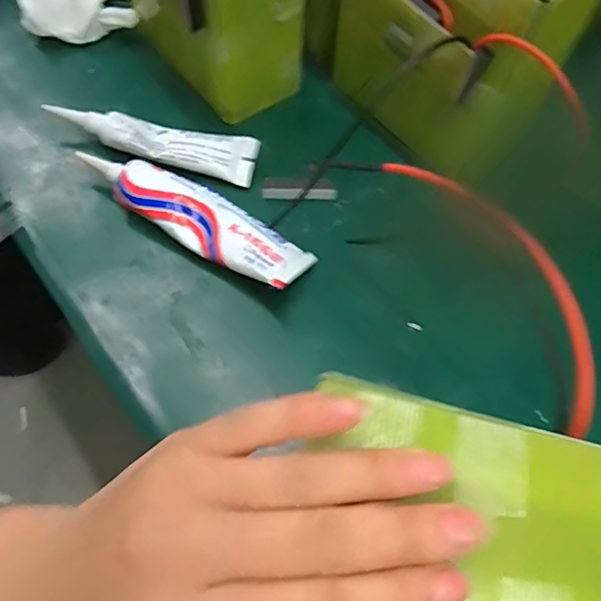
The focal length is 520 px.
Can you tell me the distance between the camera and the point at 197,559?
13.1 centimetres

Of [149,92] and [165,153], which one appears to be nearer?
[165,153]

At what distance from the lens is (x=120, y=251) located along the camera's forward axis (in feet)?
1.169

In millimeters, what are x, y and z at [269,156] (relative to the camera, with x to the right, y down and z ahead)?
(-23, -107, 391)

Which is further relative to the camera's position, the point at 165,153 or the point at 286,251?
the point at 165,153

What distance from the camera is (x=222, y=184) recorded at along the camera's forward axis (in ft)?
1.253

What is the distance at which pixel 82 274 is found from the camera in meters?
0.345

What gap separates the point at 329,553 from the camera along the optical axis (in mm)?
133

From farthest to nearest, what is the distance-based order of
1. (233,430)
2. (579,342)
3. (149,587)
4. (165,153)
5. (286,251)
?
(165,153) → (286,251) → (579,342) → (233,430) → (149,587)

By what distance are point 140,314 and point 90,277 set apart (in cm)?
4.6

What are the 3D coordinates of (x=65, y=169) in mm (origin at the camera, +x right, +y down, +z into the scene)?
(-177, -99, 395)

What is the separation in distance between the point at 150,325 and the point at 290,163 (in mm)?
159

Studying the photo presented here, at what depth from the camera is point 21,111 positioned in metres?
0.410

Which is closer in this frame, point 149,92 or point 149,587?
point 149,587

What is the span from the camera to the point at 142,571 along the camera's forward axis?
131 millimetres

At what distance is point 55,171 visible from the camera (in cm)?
39.1

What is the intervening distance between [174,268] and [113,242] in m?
0.048

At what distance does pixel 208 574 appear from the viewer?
129 millimetres

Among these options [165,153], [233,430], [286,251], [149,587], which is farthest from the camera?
[165,153]

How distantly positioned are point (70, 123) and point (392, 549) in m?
0.393

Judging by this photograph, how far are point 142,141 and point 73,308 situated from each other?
133 mm

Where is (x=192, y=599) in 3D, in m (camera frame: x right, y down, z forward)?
(-0.026, 0.072, 0.125)

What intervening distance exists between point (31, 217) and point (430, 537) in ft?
1.110
